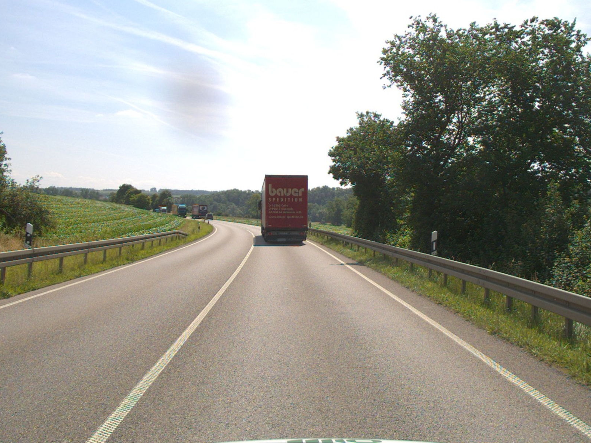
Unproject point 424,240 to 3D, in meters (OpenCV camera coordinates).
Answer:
(5.38, 0.74, 24.75)

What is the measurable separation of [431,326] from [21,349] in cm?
542

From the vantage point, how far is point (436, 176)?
2171 centimetres

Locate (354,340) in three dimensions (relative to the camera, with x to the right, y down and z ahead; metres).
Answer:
(0.74, 1.45, 7.57)

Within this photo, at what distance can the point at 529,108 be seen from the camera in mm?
21697

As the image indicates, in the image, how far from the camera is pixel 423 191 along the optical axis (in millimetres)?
23110

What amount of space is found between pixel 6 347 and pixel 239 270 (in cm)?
1063

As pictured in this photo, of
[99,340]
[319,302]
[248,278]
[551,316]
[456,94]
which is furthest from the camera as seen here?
[456,94]

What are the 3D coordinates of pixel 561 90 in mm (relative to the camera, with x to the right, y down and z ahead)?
(9252, -4336, 20594)

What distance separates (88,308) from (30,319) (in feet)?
3.88

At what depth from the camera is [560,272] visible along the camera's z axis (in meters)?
14.4

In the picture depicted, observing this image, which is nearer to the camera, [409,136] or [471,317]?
[471,317]

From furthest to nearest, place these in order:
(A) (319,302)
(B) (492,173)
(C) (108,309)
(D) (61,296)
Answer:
(B) (492,173)
(D) (61,296)
(A) (319,302)
(C) (108,309)

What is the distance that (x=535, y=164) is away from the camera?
22.0 m

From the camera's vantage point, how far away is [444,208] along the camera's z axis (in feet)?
74.5

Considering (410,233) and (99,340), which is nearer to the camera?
(99,340)

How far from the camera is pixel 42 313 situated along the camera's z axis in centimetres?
965

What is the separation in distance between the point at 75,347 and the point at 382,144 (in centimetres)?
1772

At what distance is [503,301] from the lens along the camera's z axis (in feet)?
32.3

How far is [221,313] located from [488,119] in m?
17.1

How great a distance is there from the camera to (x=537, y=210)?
17.7 meters

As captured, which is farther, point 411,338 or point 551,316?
point 551,316

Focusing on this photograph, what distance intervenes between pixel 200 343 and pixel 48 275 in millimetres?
9516
